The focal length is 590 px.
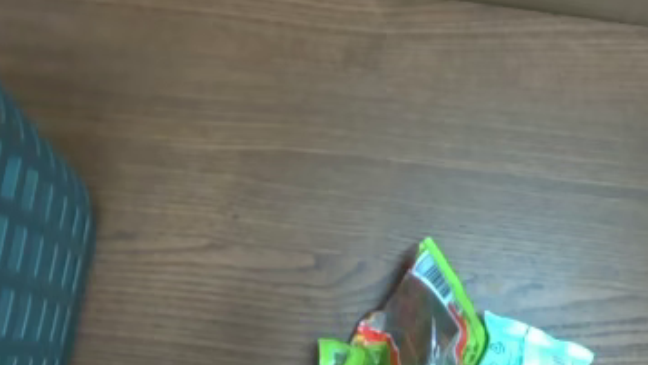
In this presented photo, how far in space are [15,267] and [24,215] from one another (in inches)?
1.23

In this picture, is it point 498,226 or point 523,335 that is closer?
point 523,335

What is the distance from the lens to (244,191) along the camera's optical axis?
0.506 m

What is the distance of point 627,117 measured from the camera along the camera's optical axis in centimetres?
50.9

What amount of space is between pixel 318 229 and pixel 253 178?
0.071 metres

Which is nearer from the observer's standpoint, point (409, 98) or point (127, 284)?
point (127, 284)

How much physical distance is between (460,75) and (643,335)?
273 mm

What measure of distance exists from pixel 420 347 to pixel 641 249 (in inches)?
8.71

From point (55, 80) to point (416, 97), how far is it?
316 mm

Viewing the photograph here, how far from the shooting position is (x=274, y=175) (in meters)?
0.510

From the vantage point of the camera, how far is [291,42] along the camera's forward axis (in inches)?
21.68

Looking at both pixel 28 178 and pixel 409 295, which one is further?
pixel 409 295

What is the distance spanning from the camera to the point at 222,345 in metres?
0.465

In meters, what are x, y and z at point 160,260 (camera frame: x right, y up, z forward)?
(-0.131, -0.064, 0.491)

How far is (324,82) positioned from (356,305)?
0.200 metres

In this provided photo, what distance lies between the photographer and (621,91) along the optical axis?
518 mm

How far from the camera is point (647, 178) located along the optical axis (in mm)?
489

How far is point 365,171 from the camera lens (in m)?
0.506

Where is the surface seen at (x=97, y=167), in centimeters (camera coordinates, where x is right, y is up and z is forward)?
(-18.8, 1.1, 52.0)

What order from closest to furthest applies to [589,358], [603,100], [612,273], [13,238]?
[13,238]
[589,358]
[612,273]
[603,100]

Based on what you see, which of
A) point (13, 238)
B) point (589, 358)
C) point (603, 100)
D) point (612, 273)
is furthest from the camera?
point (603, 100)

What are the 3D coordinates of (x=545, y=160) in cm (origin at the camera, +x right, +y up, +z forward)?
(19.4, 1.9, 50.0)

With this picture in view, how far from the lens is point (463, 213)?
48.9cm
